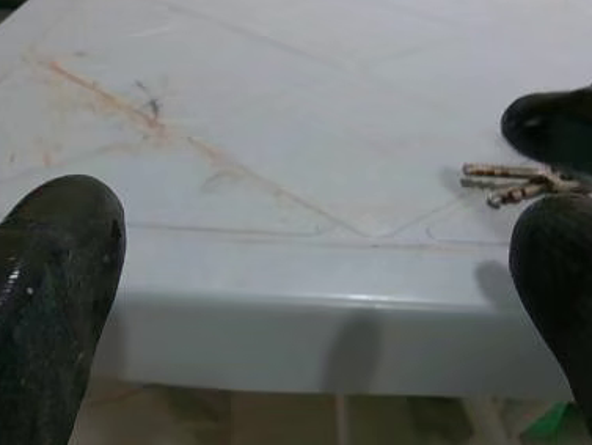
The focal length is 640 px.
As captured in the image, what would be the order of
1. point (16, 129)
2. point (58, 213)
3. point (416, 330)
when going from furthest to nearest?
point (16, 129) → point (416, 330) → point (58, 213)

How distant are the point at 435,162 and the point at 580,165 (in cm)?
9.9

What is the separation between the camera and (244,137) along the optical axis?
0.905 ft

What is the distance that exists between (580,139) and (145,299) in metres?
0.135

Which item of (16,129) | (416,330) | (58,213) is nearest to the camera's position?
(58,213)

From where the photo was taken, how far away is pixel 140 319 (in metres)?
0.202

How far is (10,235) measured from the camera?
0.075 m

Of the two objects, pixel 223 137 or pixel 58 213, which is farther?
pixel 223 137

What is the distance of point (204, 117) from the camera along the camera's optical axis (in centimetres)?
28.9

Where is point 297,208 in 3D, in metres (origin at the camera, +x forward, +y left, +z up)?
(0.237, 0.000, 0.006)

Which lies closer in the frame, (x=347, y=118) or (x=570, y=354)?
(x=570, y=354)

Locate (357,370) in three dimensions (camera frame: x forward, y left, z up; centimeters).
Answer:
(21.4, -2.0, -4.8)

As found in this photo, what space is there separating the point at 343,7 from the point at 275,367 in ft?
0.977

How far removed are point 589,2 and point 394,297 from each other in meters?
0.389

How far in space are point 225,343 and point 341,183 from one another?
0.268ft

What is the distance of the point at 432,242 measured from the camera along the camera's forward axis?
0.226 meters

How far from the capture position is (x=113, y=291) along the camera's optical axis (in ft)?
0.334

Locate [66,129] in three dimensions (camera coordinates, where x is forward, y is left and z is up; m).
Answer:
(0.272, 0.102, 0.041)

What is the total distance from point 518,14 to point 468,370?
316mm

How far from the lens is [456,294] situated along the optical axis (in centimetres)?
20.6

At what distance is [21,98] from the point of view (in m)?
0.293

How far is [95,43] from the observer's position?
35.4 centimetres

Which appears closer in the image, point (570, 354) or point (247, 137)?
point (570, 354)
